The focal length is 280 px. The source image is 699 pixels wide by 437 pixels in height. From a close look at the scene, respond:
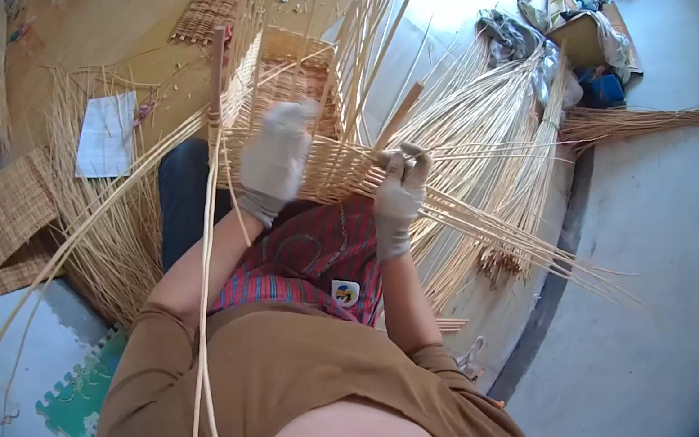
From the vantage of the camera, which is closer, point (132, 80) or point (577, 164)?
point (132, 80)

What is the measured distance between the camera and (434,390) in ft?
0.761

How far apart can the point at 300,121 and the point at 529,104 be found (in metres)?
1.521

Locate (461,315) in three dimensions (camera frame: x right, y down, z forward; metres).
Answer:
(0.500, 0.441, 1.118)

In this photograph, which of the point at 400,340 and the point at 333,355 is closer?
the point at 333,355

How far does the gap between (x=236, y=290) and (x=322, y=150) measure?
28.6cm

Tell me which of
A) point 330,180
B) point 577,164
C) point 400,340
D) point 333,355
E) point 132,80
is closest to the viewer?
point 333,355

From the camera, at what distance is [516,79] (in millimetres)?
1186

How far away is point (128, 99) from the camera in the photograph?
0.657 meters

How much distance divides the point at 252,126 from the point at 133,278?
658 mm

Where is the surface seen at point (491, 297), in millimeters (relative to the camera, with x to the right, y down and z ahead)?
(684, 389, 1178)

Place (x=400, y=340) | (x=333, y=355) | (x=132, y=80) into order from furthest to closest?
(x=132, y=80)
(x=400, y=340)
(x=333, y=355)

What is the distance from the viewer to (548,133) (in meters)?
1.223

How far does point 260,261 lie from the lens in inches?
21.26

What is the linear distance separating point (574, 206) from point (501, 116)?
837mm

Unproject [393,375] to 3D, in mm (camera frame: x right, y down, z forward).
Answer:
(42, 150, 231)

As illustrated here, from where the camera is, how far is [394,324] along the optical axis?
0.421 m

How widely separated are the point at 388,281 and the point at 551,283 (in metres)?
1.414

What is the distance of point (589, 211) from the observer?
1.206 m

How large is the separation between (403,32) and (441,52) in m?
0.203

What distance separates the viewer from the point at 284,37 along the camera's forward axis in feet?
2.467

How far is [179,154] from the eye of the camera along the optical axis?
1.349 feet
